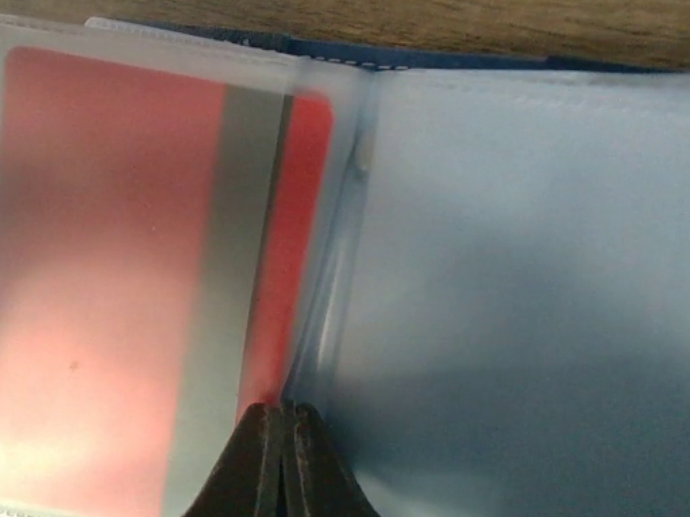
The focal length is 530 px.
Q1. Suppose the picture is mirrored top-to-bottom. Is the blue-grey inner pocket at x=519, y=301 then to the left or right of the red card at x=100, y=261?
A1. right

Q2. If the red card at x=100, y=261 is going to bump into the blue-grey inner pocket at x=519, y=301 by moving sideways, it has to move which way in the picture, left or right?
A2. right

